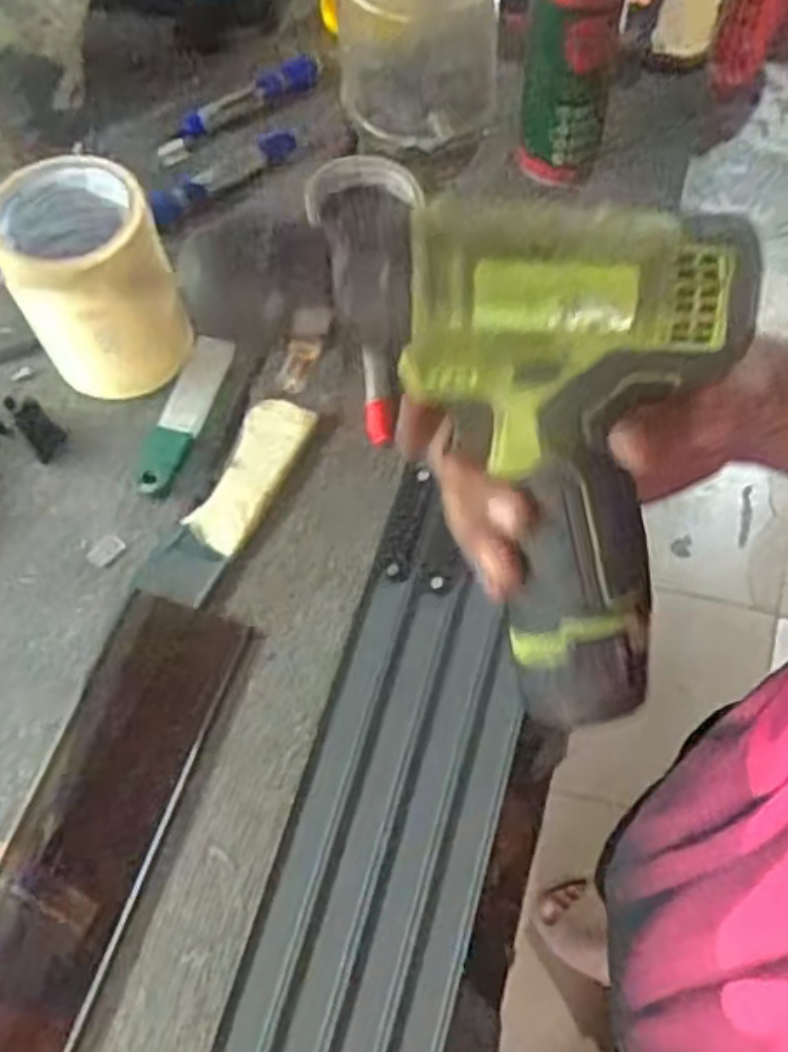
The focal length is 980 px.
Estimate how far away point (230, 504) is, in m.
0.614
